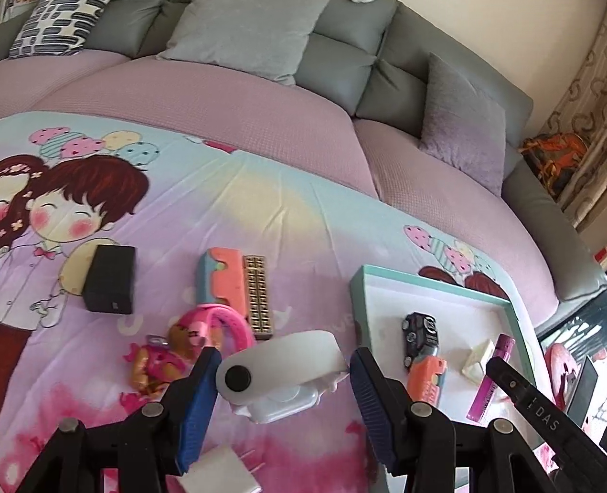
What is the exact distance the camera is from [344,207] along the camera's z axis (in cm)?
40.9

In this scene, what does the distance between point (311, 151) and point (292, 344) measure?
46.5 centimetres

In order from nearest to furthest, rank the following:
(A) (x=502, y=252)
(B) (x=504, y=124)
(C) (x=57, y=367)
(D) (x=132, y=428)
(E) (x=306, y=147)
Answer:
(D) (x=132, y=428) → (C) (x=57, y=367) → (E) (x=306, y=147) → (A) (x=502, y=252) → (B) (x=504, y=124)

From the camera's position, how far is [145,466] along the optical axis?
0.04 metres

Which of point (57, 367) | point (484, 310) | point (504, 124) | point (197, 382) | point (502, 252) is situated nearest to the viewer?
point (197, 382)

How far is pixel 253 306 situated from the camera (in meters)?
0.24

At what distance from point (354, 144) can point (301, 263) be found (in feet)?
1.45

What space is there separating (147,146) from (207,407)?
366mm

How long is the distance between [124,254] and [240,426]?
163 mm

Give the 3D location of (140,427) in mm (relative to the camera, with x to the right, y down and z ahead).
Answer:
(-43, 47, 58)

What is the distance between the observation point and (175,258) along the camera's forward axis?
25.0 cm

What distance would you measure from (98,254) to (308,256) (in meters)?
0.21

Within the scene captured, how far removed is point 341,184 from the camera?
49.8cm

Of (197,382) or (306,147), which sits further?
(306,147)

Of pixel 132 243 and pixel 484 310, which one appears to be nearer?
pixel 132 243

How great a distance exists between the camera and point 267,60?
0.70 meters

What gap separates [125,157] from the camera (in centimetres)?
30.9

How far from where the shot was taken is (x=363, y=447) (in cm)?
19.5

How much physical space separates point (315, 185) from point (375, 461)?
35.3 cm

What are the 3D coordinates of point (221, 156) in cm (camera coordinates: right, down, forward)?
(-11.1, -12.6, 38.2)

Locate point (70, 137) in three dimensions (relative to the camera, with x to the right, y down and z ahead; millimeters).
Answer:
(-319, -167, 296)

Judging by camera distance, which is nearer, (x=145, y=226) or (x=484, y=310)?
(x=145, y=226)

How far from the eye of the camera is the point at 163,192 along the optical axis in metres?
0.29
